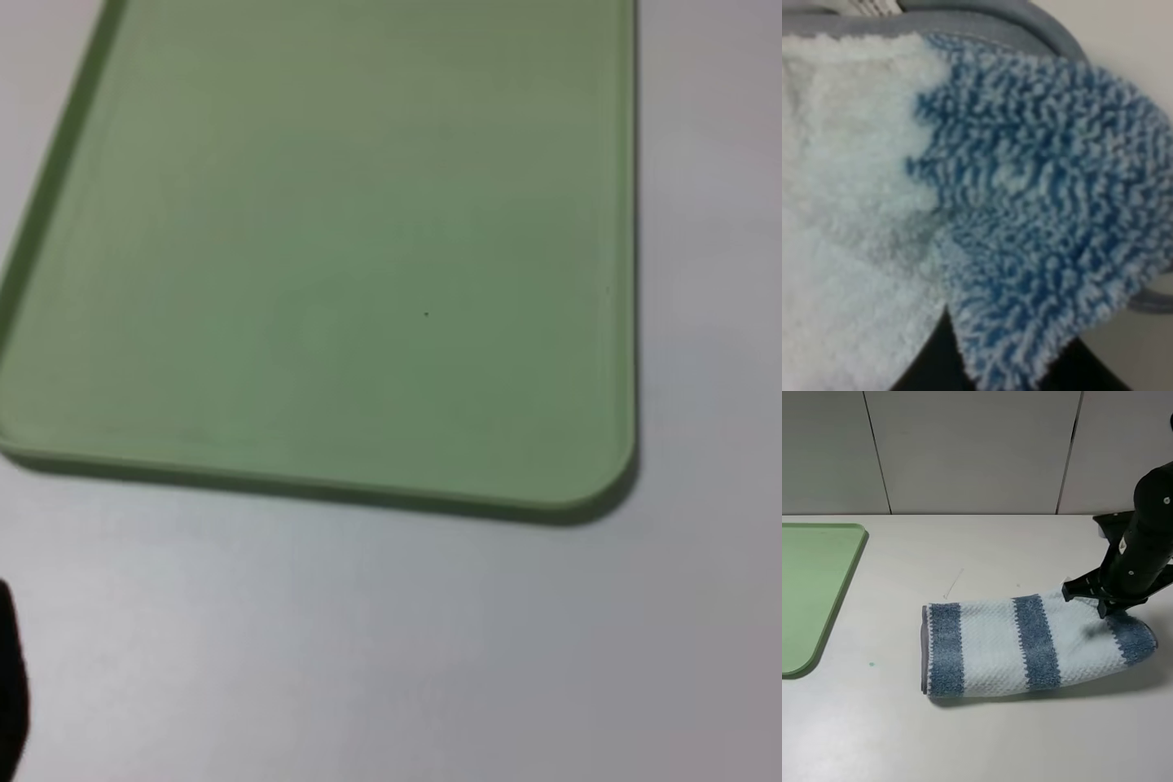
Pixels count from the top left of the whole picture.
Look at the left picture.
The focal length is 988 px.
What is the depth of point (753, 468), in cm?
38.4
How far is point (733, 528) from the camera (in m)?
0.371
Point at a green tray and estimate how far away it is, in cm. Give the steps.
Pixel: (352, 243)
Edges: (9, 260), (636, 260)
Size in the image = 636 - 9 = 627 px
Real size ≈ 27.0 cm
Depth = focal length * real size / size in the image = 988 * 27.0 / 627 = 42.5 cm
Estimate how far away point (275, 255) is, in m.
0.435
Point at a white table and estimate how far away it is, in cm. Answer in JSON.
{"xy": [741, 243], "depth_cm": 43.9}
